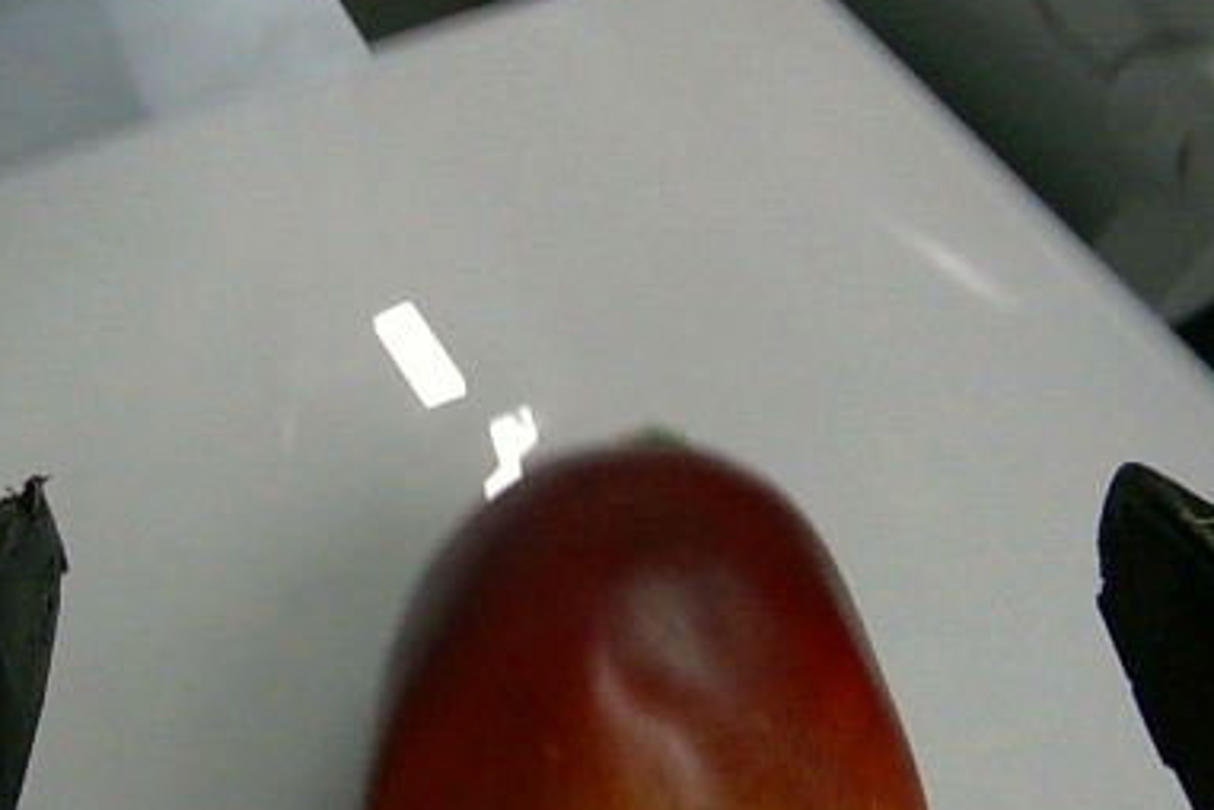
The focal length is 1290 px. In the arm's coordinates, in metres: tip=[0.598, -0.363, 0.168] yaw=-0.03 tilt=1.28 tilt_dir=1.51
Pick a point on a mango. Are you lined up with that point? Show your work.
Mango: pixel (661, 751)
Spot straight below the gripper: (518, 736)
Gap right in the picture ≈ 0.014 m
Gap up in the picture ≈ -0.003 m
Picture right, in the arm's axes = (cos(yaw), sin(yaw)) = (cos(-0.03), sin(-0.03)) = (1.000, -0.030)
Picture up, in the arm's axes = (-sin(yaw), cos(yaw)) = (0.030, 1.000)
Move = gap right · picture right + gap up · picture up = 0.014 · (1.000, -0.030) + (-0.003) · (0.030, 1.000) = (0.014, -0.003) m
Goal = tip + move = (0.598, -0.363) + (0.014, -0.003) = (0.612, -0.366) m
Distance to move = √(0.014² + (-0.003)²) = 0.014 m
Lined up (within 0.02 m)? 0.014 < 0.02, so yes
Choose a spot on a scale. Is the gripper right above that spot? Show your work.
Scale: pixel (211, 339)
Spot straight below the gripper: (518, 736)
Gap right in the picture ≈ -0.046 m
Gap up in the picture ≈ 0.094 m
Picture right, in the arm's axes = (cos(yaw), sin(yaw)) = (cos(-0.03), sin(-0.03)) = (1.000, -0.030)
Picture up, in the arm's axes = (-sin(yaw), cos(yaw)) = (0.030, 1.000)
Move = gap right · picture right + gap up · picture up = -0.046 · (1.000, -0.030) + 0.094 · (0.030, 1.000) = (-0.043, 0.095) m
Goal = tip + move = (0.598, -0.363) + (-0.043, 0.095) = (0.555, -0.268) m
Distance to move = √((-0.043)² + 0.095²) = 0.104 m
Lined up (within 0.02 m)? 0.104 ≥ 0.02, so no
